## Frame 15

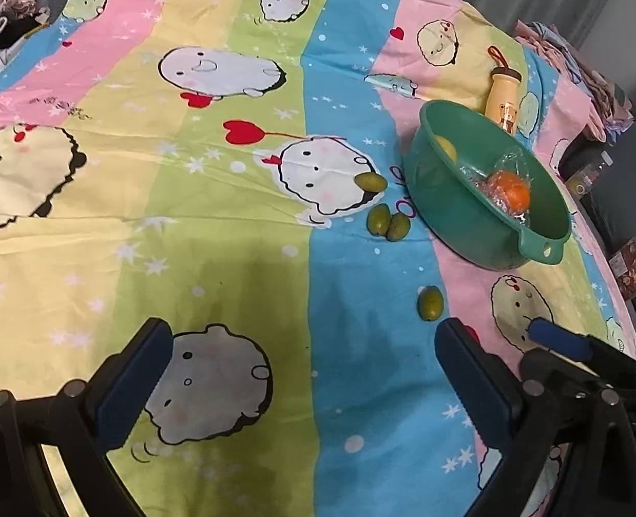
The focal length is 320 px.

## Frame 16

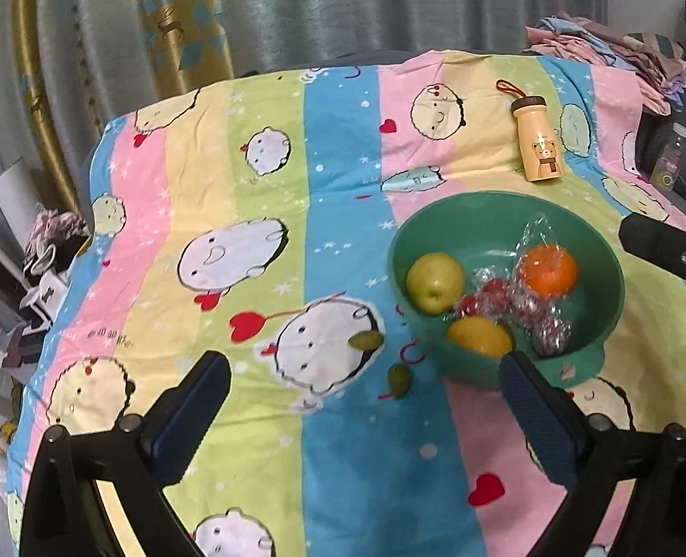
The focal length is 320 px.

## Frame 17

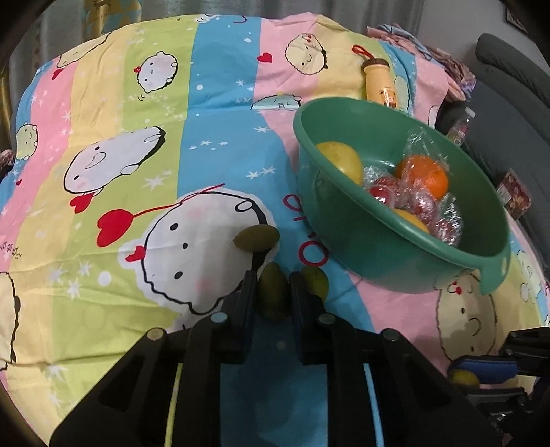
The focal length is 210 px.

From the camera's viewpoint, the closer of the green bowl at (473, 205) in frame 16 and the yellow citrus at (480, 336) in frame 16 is the yellow citrus.
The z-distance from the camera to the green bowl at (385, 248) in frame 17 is 3.7 inches.
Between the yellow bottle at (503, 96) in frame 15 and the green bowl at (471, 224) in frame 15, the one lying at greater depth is the yellow bottle.
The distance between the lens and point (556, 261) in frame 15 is 8.6 inches.
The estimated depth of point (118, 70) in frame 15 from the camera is 10.6 inches.
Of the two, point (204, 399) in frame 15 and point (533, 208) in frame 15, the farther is point (533, 208) in frame 15.
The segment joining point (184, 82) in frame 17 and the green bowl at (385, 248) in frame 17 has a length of 15.0 inches.
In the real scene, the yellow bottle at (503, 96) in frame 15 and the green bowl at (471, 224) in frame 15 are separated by 16.1 inches, point to point.
